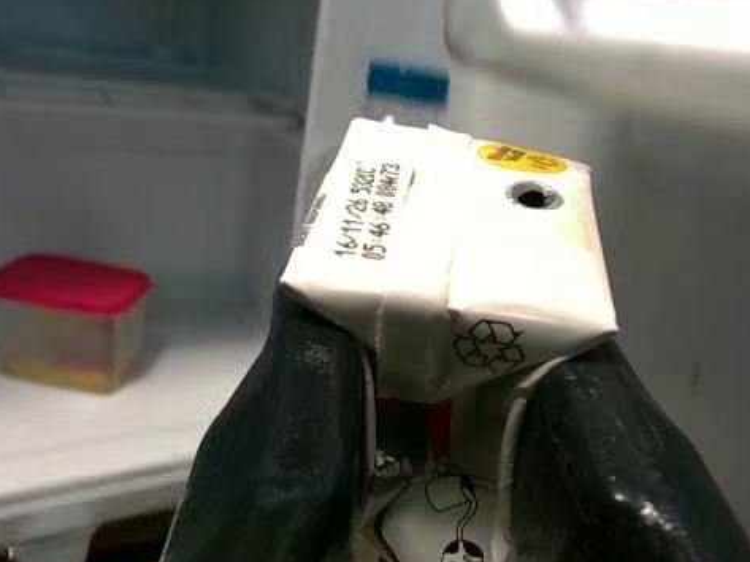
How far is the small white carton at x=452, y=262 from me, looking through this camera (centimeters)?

7.2

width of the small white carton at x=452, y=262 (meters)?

0.036

